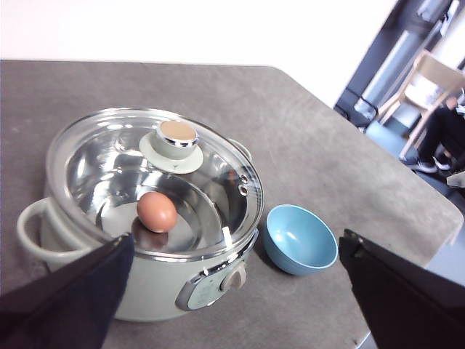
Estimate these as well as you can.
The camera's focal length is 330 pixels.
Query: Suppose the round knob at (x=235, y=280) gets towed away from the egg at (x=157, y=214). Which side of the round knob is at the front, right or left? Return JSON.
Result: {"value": "right"}
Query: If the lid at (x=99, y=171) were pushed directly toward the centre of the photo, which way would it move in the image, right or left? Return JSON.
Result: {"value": "right"}
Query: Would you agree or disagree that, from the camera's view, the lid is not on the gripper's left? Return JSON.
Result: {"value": "disagree"}
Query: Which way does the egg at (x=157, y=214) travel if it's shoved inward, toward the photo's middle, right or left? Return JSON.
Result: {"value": "right"}
